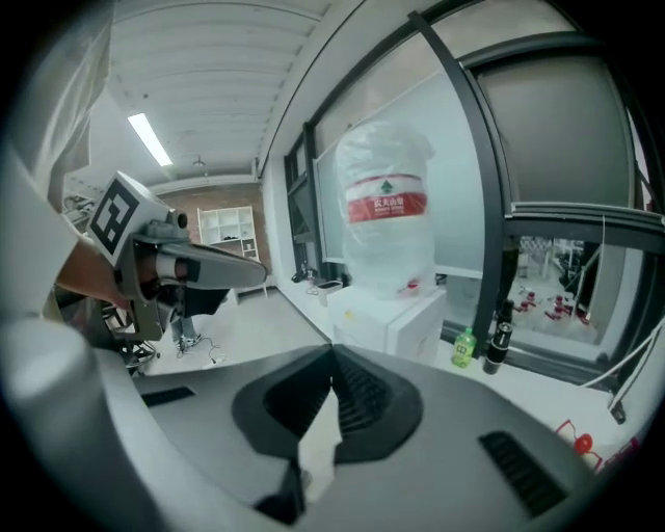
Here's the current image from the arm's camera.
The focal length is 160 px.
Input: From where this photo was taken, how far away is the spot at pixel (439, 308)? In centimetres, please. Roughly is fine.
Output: 41 cm
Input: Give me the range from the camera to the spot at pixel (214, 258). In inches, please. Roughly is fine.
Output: 5 in
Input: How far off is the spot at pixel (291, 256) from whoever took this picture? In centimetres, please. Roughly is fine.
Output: 266 cm
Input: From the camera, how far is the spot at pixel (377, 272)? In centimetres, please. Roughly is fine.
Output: 39 cm
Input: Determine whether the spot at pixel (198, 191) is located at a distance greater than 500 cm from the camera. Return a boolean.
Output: false
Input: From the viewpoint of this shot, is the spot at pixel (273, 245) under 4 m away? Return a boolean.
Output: true
